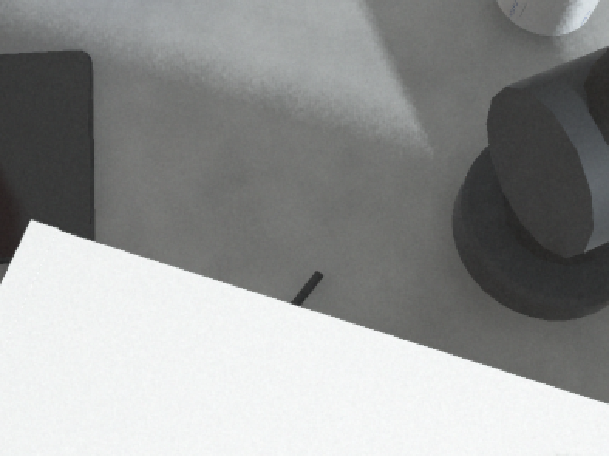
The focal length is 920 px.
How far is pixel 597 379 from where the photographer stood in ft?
1.856

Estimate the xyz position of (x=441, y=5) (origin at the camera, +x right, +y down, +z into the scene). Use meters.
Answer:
(0.099, -0.162, 0.663)

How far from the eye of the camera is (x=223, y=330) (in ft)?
1.071

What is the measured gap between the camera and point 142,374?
1.046 feet

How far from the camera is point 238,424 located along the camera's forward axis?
315 mm

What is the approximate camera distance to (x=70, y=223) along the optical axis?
0.575m

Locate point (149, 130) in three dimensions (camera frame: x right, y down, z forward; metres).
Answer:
(-0.104, -0.065, 0.611)

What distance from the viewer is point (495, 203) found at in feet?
1.862

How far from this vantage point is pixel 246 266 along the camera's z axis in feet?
1.902

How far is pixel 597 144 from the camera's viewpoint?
0.425m

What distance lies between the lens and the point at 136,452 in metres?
0.309

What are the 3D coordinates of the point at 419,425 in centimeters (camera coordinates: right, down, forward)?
(4.0, 6.8, 31.8)
